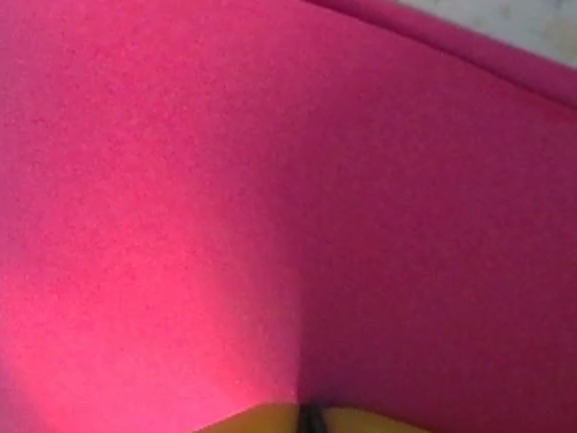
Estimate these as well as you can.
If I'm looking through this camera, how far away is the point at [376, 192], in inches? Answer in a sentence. The point at [376, 192] has a depth from the camera of 3 in.
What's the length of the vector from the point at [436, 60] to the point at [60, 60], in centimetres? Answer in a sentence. The 3D distance between the point at [436, 60] and the point at [60, 60] comes to 5 cm.
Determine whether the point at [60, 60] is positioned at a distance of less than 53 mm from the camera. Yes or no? No
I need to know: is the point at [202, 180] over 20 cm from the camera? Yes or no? No
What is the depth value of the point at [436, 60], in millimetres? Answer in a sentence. The depth of the point at [436, 60] is 67 mm.
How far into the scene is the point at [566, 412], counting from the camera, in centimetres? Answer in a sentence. Looking through the camera, the point at [566, 412] is about 7 cm away.
